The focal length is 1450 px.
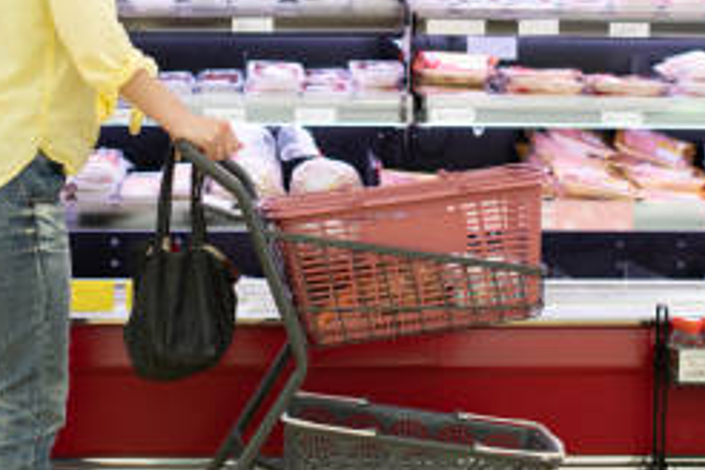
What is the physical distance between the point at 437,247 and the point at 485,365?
618 millimetres

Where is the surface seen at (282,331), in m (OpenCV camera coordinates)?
(-0.17, 0.23, 3.61)

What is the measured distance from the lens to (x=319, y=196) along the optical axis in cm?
311

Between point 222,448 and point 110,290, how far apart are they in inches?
22.1

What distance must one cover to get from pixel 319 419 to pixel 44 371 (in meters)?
0.76

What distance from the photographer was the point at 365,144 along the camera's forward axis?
4.32m

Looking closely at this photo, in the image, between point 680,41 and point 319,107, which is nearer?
point 319,107

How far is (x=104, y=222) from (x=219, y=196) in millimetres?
332

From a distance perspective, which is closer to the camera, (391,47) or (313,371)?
(313,371)

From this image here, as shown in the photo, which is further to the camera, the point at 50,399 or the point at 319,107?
the point at 319,107

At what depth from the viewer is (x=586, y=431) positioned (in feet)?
12.2

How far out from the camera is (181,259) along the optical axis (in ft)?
9.79

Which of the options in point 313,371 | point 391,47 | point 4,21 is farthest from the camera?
point 391,47

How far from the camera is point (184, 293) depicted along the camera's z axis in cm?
299

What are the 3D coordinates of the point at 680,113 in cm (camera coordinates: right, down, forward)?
(90, -34, 400)

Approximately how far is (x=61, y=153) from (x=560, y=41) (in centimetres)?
193

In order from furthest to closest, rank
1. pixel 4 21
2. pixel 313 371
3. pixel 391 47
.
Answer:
pixel 391 47
pixel 313 371
pixel 4 21

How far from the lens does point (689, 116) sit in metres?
4.00

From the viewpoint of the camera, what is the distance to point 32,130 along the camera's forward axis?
2996mm

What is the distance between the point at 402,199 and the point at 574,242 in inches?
59.7

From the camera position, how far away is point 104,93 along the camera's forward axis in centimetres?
289

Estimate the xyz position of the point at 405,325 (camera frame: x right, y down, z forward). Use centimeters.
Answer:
(11, 19, 311)

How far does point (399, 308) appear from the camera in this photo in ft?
10.2
